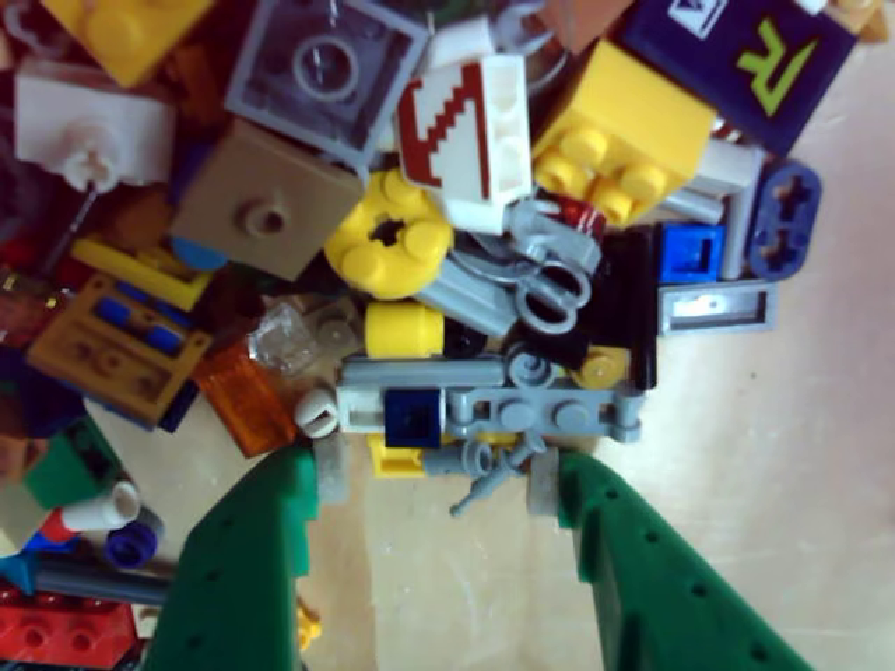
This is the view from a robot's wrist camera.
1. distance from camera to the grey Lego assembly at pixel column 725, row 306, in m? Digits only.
0.089
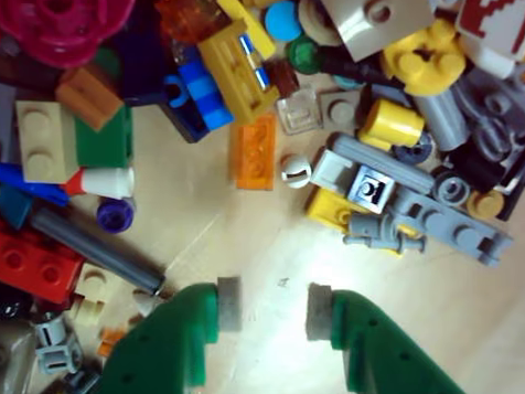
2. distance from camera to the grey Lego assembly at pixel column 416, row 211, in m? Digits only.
0.103
